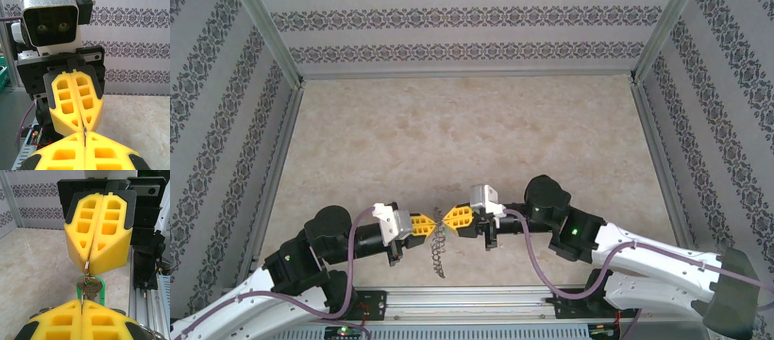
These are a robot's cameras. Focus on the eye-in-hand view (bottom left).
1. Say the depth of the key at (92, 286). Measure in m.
Around 0.099 m
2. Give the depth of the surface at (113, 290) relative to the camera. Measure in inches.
Around 17.2 in
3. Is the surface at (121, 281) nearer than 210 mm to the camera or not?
No
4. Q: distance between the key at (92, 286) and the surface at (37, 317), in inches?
Around 1.7 in
